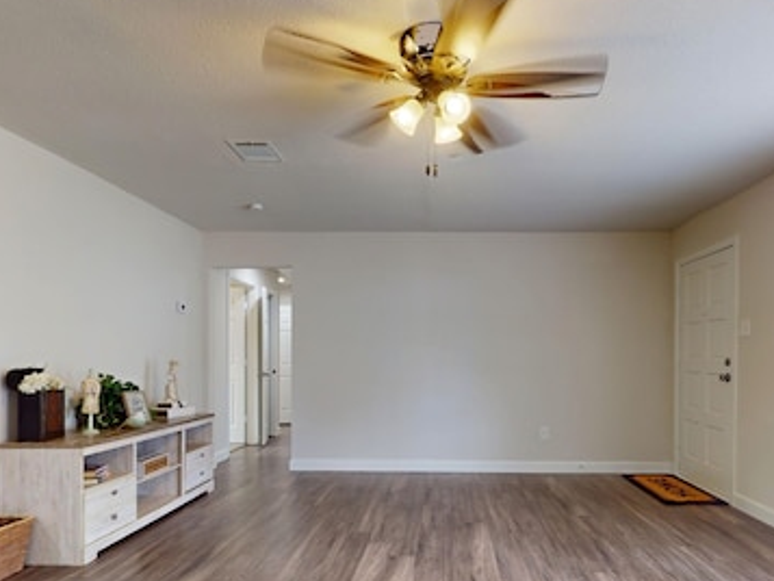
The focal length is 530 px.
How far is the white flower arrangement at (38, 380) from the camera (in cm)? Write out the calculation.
Edges: (17, 388), (65, 383)
True size ~ 27.3 cm
Size in the image = sqrt((65 - 17)**2 + (388 - 383)**2) = 48 px
Distance from the camera = focal length * true size / size in the image = 530 * 27.3 / 48 = 301.4 cm
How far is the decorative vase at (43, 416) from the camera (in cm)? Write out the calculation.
Edges: (40, 390), (40, 442)
True size ~ 29.5 cm
Size in the image = 442 - 390 = 52 px
Distance from the camera = focal length * true size / size in the image = 530 * 29.5 / 52 = 300.7 cm
